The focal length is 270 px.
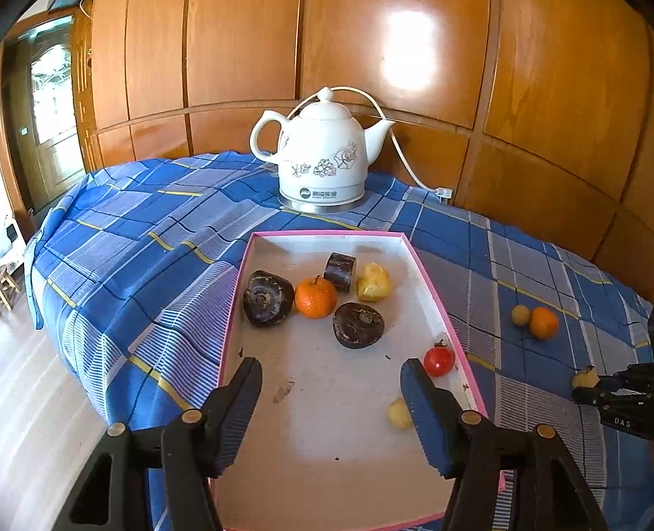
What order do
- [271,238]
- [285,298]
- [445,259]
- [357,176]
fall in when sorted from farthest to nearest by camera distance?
[357,176], [445,259], [271,238], [285,298]

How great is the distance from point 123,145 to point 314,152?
1.022 meters

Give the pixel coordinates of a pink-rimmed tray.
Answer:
[435,287]

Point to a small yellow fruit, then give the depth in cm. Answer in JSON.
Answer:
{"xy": [399, 414], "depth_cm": 16.5}

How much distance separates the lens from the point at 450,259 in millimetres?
356

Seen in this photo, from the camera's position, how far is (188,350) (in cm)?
20.9

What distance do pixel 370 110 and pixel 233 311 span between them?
0.488 metres

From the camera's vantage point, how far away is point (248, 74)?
1.749 ft

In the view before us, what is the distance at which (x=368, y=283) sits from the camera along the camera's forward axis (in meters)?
0.265

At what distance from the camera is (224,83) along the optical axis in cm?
56.6

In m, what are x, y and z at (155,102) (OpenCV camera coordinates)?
(-0.568, -0.562, 0.663)

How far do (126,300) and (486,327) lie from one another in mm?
394

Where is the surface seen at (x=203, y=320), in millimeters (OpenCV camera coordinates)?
(-117, 51, 237)

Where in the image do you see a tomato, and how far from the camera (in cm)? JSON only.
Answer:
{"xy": [439, 360], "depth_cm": 20.0}

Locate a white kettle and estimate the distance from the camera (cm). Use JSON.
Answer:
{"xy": [324, 158], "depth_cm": 38.2}

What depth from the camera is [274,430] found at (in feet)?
0.551

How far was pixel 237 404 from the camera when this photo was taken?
81 mm

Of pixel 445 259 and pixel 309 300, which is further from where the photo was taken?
pixel 445 259

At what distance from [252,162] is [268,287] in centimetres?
50.3

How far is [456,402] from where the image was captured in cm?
7.6

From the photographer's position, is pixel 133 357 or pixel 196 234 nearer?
pixel 133 357
